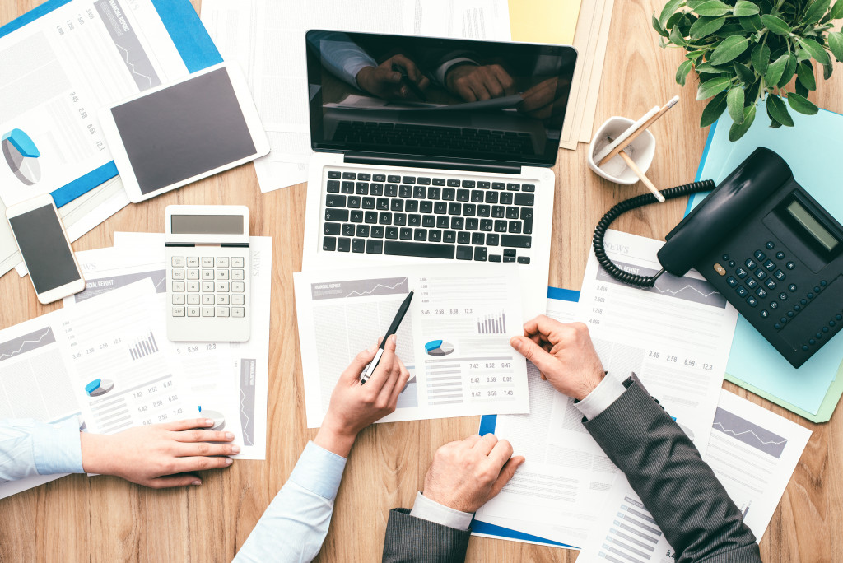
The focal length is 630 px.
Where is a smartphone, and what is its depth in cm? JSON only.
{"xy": [45, 248], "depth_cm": 83.8}
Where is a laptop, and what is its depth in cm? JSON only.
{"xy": [433, 151], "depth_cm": 80.9}
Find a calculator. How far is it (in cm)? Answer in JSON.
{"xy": [208, 273], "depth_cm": 82.3}
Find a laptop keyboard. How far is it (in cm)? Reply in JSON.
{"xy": [428, 216], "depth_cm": 82.2}
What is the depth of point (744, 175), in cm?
79.0
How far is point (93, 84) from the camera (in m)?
0.860
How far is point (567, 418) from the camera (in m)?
0.833
